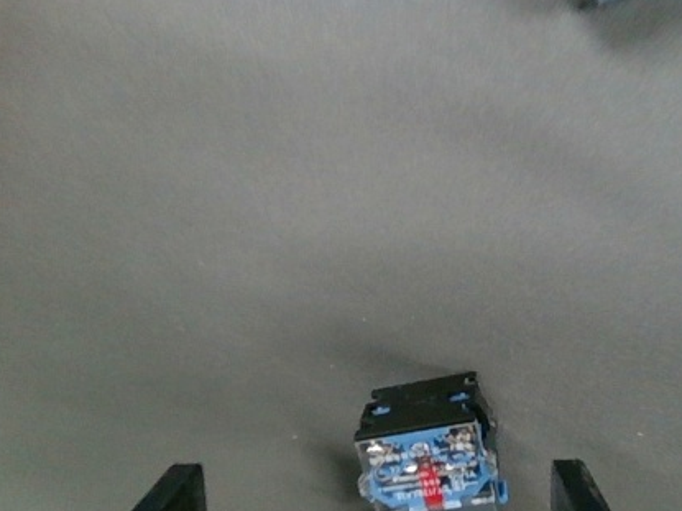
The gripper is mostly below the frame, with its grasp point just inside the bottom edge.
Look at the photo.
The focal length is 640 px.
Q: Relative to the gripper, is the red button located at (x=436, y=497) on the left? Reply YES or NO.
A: NO
